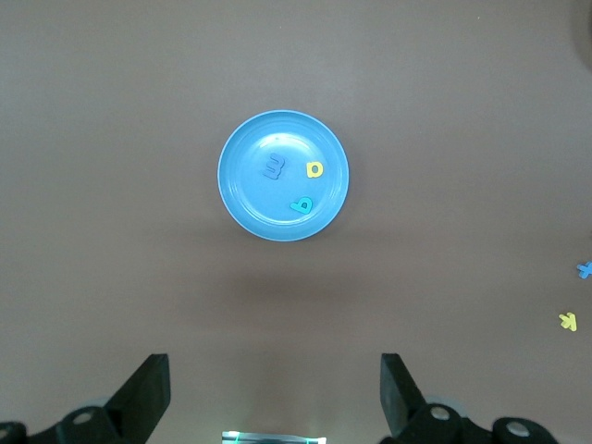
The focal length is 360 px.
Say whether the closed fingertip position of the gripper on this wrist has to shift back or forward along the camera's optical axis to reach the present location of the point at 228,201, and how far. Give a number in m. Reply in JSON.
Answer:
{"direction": "forward", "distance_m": 0.388}

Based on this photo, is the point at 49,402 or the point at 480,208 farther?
the point at 49,402

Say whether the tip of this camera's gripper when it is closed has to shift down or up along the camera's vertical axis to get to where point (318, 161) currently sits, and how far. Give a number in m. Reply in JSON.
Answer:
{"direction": "up", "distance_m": 0.162}

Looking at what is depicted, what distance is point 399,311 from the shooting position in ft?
1.996

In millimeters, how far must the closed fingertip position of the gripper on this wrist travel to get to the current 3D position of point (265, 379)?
520

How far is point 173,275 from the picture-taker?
59.8 cm

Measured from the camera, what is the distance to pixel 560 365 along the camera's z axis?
0.630 metres

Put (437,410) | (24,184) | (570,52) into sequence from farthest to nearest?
1. (24,184)
2. (570,52)
3. (437,410)

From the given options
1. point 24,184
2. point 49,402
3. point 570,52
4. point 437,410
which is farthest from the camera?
point 49,402

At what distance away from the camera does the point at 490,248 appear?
0.585 meters

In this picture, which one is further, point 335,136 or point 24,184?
point 24,184

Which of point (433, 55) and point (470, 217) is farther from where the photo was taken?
point (470, 217)

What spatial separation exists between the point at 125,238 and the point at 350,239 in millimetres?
368

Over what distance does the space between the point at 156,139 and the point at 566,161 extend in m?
0.639

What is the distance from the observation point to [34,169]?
563 millimetres

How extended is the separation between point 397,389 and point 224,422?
638mm

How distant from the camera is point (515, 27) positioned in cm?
51.6

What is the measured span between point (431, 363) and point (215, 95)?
57.3 centimetres

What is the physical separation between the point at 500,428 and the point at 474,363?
2.029ft

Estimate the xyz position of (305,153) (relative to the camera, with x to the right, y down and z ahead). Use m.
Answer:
(0.011, -0.112, 0.550)

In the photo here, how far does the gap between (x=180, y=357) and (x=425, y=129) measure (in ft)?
1.834

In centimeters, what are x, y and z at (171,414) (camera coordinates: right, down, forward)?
(-23.4, 34.7, 65.3)

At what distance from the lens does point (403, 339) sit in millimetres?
619

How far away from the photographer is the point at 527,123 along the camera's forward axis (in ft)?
1.784

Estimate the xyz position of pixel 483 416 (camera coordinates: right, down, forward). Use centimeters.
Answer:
(33.8, 34.9, 65.0)

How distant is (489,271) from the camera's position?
0.593 meters

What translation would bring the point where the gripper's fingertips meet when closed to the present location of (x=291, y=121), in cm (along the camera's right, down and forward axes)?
(0.0, -21.8, 37.1)
